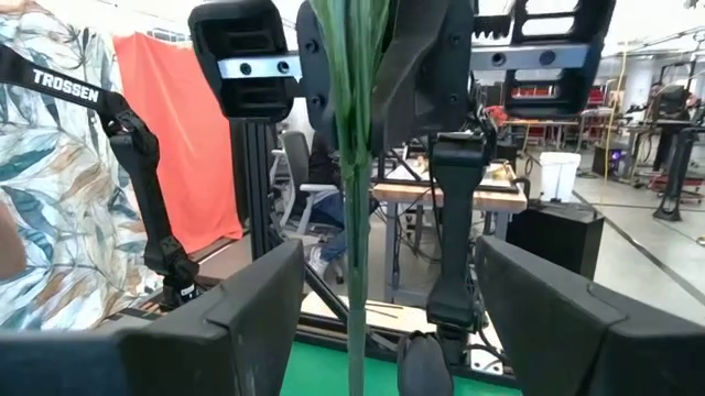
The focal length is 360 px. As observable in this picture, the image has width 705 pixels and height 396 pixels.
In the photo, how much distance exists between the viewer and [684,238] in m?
3.228

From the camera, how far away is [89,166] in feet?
6.989

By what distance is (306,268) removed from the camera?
66.2 centimetres

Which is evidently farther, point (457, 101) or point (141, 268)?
point (141, 268)

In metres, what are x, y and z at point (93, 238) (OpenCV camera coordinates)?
(-1.572, 0.261, 2.163)

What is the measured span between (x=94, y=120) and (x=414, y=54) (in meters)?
2.601

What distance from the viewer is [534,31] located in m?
0.160

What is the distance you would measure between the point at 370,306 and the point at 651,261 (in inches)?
122.65

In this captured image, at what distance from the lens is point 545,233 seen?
2.359m

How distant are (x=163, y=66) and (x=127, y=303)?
177.4cm

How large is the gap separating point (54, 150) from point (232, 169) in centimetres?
167.9

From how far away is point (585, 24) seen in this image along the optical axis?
0.508ft

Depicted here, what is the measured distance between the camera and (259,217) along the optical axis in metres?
0.667

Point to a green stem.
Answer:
(355, 220)

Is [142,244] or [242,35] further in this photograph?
[142,244]

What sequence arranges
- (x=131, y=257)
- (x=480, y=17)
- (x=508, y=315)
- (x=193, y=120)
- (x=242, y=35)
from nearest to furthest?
(x=508, y=315) < (x=480, y=17) < (x=242, y=35) < (x=131, y=257) < (x=193, y=120)

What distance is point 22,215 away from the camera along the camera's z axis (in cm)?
175.5

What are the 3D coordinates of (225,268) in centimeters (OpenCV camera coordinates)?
(-100.4, 59.3, 286.8)
